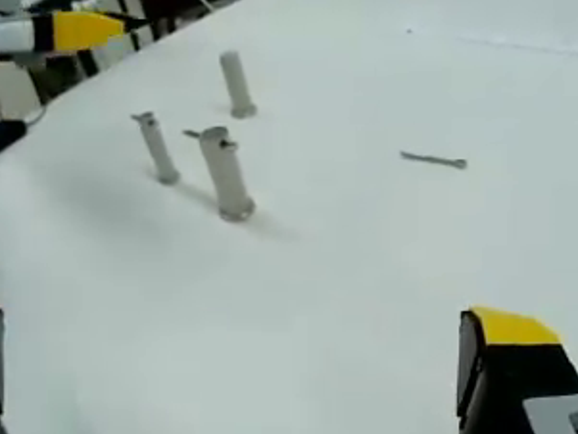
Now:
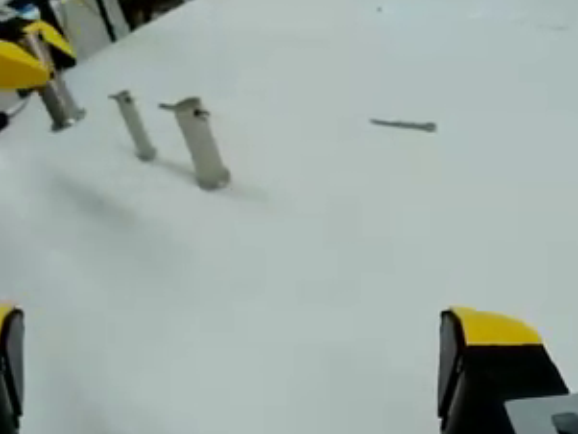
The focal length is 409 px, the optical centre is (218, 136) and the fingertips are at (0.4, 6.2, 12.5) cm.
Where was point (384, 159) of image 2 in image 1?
[410, 192]
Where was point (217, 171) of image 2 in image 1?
[242, 203]
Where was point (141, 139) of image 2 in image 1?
[163, 162]
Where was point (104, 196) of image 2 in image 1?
[124, 216]
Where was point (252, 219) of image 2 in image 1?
[276, 252]
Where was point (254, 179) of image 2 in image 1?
[278, 212]
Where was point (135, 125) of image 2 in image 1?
[157, 148]
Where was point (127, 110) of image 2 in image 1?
[149, 132]
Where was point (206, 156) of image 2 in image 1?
[230, 187]
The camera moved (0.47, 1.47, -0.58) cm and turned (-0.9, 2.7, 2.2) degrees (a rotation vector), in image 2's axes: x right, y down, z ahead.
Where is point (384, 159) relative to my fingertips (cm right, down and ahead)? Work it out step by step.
Same point in image 1: (410, 192)
Lens distortion: too large to triangulate
Depth by eye ≈ 26.3 cm
Right of the camera ≈ 11.3 cm
Down from the camera ≈ 1.6 cm
From the fingertips = (right, down, depth) − fingertips = (11.3, 1.6, 26.3) − (0.4, 6.2, 12.5) = (10.9, -4.6, 13.8) cm
Would the fingertips close on that exact spot? no
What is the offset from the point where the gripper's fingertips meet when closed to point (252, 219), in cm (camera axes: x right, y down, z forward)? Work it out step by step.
Same point in image 1: (276, 252)
Lens distortion: too large to triangulate
Depth by eye ≈ 25.4 cm
Right of the camera = (x − centre x) × depth ÷ focal length = (252 − 218) × 25.4 ÷ 409 = 2.1 cm
Down from the camera = (y − centre y) × depth ÷ focal length = (219 − 136) × 25.4 ÷ 409 = 5.2 cm
From the fingertips = (right, down, depth) − fingertips = (2.1, 5.2, 25.4) − (0.4, 6.2, 12.5) = (1.7, -1.0, 12.9) cm
Would the fingertips close on that exact spot? no
